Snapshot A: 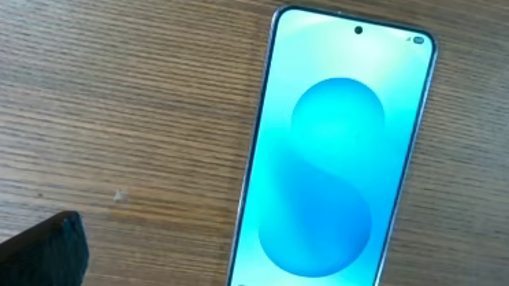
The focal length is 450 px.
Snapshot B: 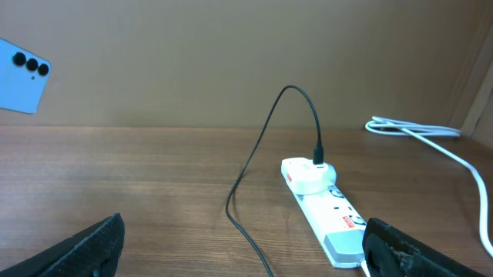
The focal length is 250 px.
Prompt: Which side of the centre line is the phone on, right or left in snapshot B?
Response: Left.

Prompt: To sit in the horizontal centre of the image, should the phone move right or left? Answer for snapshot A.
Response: Left.

